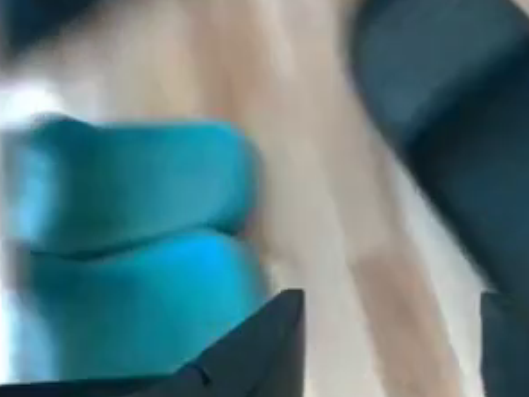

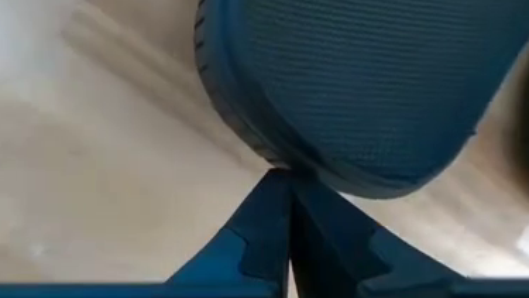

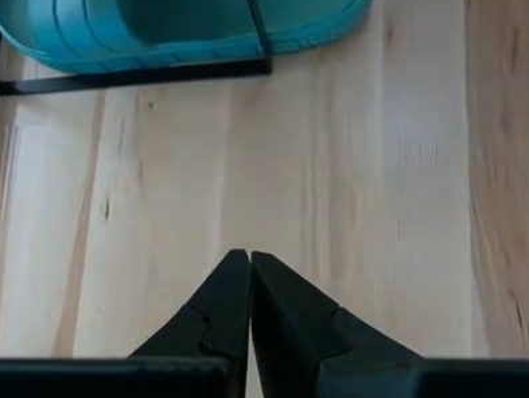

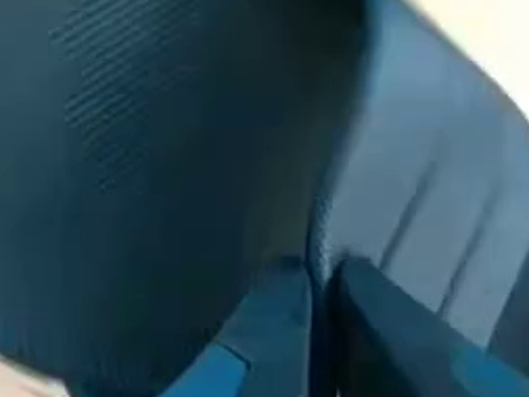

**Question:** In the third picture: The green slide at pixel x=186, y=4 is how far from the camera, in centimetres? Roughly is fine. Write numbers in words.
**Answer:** Twenty-six centimetres.

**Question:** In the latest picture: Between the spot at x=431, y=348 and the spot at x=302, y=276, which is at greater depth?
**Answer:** The spot at x=302, y=276.

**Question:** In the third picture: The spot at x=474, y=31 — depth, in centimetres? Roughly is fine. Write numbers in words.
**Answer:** Twenty-six centimetres.

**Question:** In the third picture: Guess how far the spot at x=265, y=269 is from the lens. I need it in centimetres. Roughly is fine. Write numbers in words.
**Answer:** Nine centimetres.

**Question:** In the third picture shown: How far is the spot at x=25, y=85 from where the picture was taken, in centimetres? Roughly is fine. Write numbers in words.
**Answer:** Thirty centimetres.

